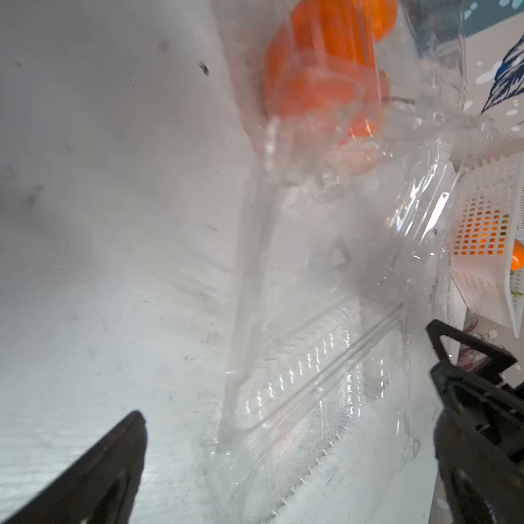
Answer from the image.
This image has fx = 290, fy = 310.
the empty container at <324, 363> from gripper fingertips (m): 0.20
